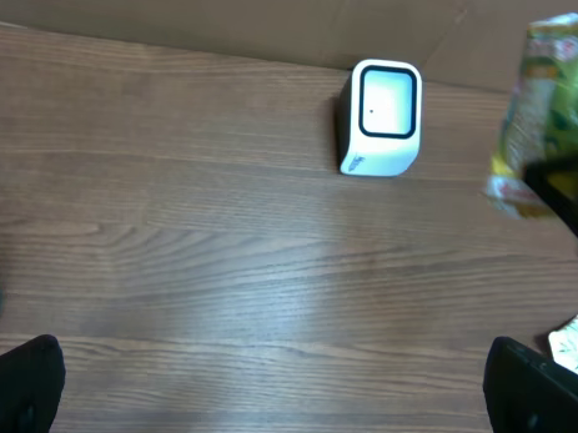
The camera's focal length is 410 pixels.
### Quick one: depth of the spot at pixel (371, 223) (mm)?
523 millimeters.

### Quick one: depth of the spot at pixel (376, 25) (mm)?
519 millimeters.

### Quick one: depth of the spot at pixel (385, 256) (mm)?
513 millimeters.

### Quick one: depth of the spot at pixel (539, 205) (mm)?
305 millimeters.

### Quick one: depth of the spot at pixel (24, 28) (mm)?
507 millimeters.

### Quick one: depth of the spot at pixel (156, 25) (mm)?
519 millimeters.

